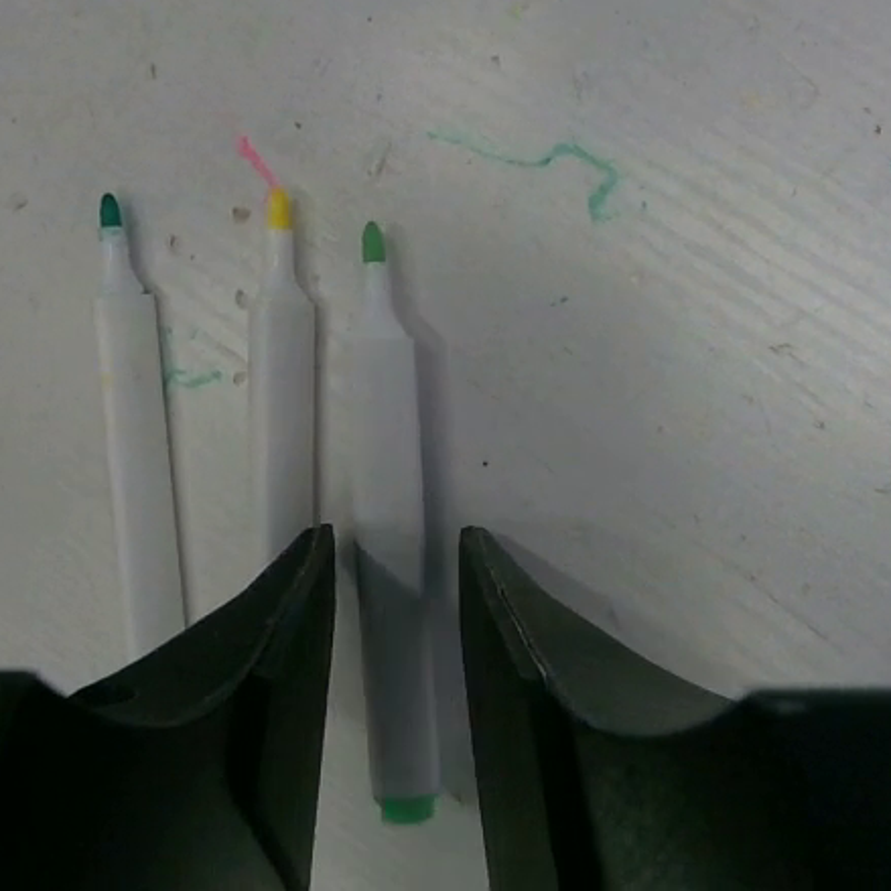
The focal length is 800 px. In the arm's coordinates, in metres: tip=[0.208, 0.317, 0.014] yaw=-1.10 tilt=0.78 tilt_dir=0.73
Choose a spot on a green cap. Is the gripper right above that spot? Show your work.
Green cap: pixel (400, 810)
Spot straight below the gripper: (394, 512)
Offset right in the picture ~ 0.002 m
Offset up in the picture ~ -0.060 m
Picture right, in the arm's axes = (cos(yaw), sin(yaw)) = (cos(-1.10), sin(-1.10)) = (0.454, -0.891)
Picture up, in the arm's axes = (-sin(yaw), cos(yaw)) = (0.891, 0.454)
Move = offset right * picture right + offset up * picture up = 0.002 * (0.454, -0.891) + (-0.060) * (0.891, 0.454) = (-0.053, -0.029) m
Target = tip + move = (0.208, 0.317) + (-0.053, -0.029) = (0.155, 0.288) m
Length of the move = sqrt((-0.053)**2 + (-0.029)**2) = 0.060 m
Lined up (within 0.02 m)? 0.060 >= 0.02, so no
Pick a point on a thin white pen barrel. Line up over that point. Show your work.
Thin white pen barrel: pixel (126, 317)
Spot straight below the gripper: (394, 512)
Offset right in the picture ~ -0.053 m
Offset up in the picture ~ 0.036 m
Picture right, in the arm's axes = (cos(yaw), sin(yaw)) = (cos(-1.10), sin(-1.10)) = (0.454, -0.891)
Picture up, in the arm's axes = (-sin(yaw), cos(yaw)) = (0.891, 0.454)
Move = offset right * picture right + offset up * picture up = -0.053 * (0.454, -0.891) + 0.036 * (0.891, 0.454) = (0.008, 0.064) m
Target = tip + move = (0.208, 0.317) + (0.008, 0.064) = (0.216, 0.381) m
Length of the move = sqrt(0.008**2 + 0.064**2) = 0.064 m
Lined up to begin with (within 0.02 m)? 0.064 >= 0.02, so no
